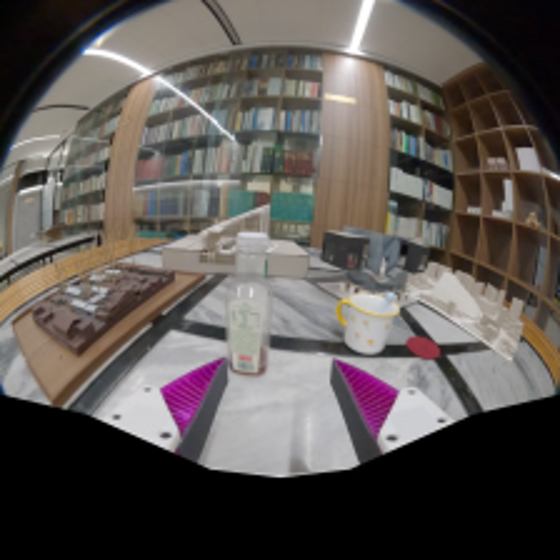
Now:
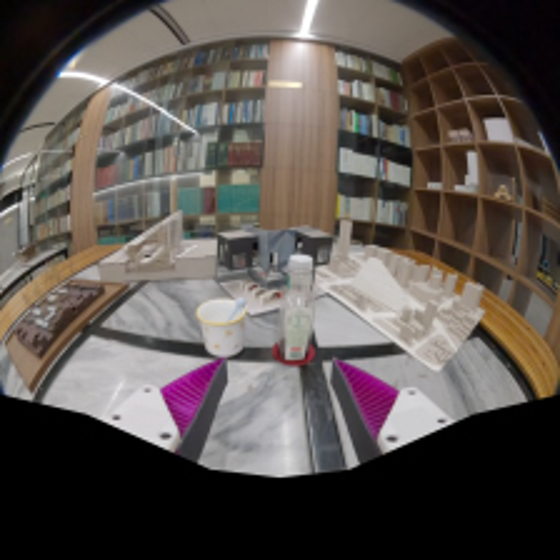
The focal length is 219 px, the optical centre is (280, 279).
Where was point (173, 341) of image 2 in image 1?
[304, 339]
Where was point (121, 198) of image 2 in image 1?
[164, 193]
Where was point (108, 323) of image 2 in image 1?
[195, 316]
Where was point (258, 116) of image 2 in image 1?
[315, 127]
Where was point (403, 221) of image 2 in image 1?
[444, 243]
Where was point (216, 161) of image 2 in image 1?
[271, 167]
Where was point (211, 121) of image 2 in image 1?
[267, 126]
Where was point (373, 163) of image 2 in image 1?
[421, 185]
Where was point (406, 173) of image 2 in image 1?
[448, 196]
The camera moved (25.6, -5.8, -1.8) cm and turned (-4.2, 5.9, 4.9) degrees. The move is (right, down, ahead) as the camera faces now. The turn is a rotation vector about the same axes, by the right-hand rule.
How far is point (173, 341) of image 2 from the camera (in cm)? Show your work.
In image 1: (304, 339)
Lens distortion: too large to triangulate
Estimated depth ≈ 44.9 cm
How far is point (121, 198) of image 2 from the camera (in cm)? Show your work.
In image 1: (164, 193)
Lens distortion: too large to triangulate
Estimated depth ≈ 196.7 cm
